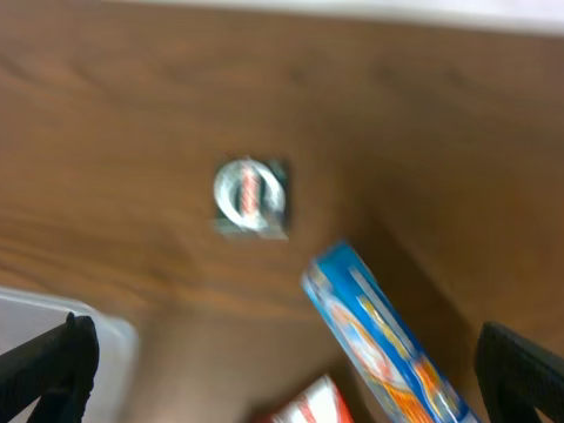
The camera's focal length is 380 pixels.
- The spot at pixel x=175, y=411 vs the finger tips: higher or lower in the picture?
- In the picture, the spot at pixel x=175, y=411 appears lower than the finger tips.
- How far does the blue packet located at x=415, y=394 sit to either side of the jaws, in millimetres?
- 75 millimetres to the right, approximately.
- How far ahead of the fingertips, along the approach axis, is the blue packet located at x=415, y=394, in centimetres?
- 8.4 centimetres ahead.
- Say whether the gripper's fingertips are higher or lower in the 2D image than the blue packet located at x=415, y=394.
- The gripper's fingertips are higher in the 2D image.
